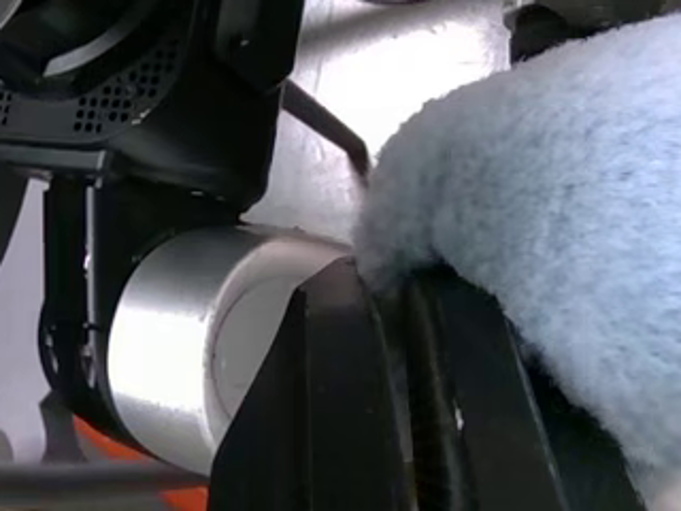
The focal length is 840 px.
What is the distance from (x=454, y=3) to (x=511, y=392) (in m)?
0.963

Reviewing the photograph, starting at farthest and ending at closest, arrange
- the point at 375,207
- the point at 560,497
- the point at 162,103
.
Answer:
the point at 162,103 → the point at 375,207 → the point at 560,497

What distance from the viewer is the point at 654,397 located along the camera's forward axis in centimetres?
6.8

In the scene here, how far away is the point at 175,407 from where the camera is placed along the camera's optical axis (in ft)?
0.898

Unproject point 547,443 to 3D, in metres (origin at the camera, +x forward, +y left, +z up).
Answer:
(0.065, -0.016, -0.014)

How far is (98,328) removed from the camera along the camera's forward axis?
0.286 metres

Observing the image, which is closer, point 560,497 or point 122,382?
point 560,497

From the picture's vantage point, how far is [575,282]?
71mm

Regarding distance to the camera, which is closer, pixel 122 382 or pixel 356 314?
pixel 356 314

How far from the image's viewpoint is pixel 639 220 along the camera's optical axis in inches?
2.71

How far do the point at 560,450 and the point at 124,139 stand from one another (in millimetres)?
204

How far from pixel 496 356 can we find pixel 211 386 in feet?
0.690

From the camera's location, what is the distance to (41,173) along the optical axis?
0.278 m

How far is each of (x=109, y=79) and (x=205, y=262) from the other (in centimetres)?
7.1

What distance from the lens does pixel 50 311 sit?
0.976 ft

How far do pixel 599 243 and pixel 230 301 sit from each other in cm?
21.4

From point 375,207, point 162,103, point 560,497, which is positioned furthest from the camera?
point 162,103

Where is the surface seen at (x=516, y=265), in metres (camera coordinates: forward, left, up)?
(0.075, -0.015, -0.001)

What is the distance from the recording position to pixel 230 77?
0.868 ft

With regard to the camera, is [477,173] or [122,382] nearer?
[477,173]

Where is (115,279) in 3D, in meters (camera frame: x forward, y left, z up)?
(0.285, 0.077, -0.008)

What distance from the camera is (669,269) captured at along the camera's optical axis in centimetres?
6.8
